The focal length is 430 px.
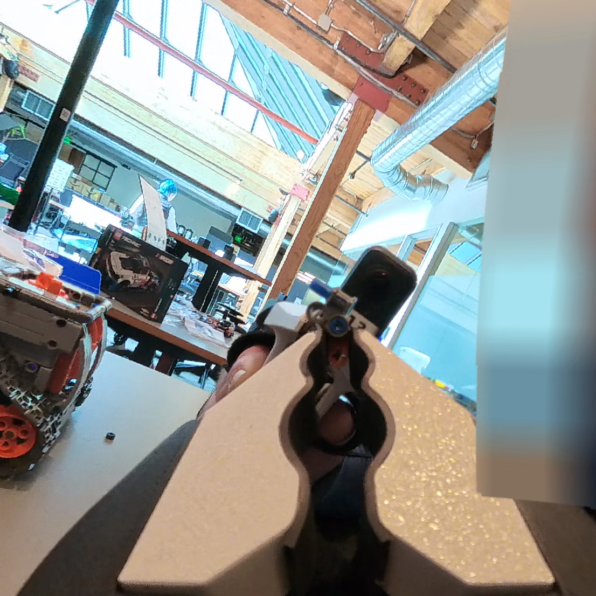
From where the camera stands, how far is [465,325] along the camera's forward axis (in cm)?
401.4

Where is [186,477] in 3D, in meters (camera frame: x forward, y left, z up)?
(0.078, 0.020, -0.034)

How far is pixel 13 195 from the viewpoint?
3.72 metres

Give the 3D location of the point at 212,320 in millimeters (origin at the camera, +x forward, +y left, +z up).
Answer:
(2414, 447, -169)

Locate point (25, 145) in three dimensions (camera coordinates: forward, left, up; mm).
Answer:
(5301, 2817, 1458)

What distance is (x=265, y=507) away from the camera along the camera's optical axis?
0.228 ft

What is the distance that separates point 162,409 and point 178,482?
0.49m

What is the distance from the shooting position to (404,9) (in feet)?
12.61

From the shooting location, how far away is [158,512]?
0.07 m

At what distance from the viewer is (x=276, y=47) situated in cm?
434.4

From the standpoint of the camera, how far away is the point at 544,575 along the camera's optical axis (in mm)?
54

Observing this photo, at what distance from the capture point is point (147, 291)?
5.859 ft

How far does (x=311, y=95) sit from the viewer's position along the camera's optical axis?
5.41 m
